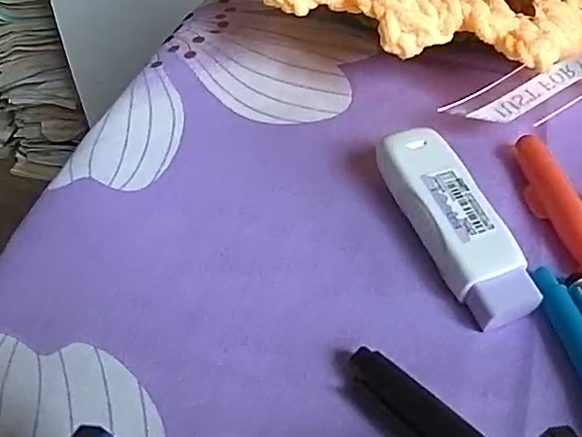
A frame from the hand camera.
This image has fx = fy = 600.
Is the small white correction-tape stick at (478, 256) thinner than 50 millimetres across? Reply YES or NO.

YES

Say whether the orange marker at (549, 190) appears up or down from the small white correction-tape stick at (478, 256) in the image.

up

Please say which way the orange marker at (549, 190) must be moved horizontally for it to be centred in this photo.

left

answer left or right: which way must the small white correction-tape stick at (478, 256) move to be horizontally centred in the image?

left

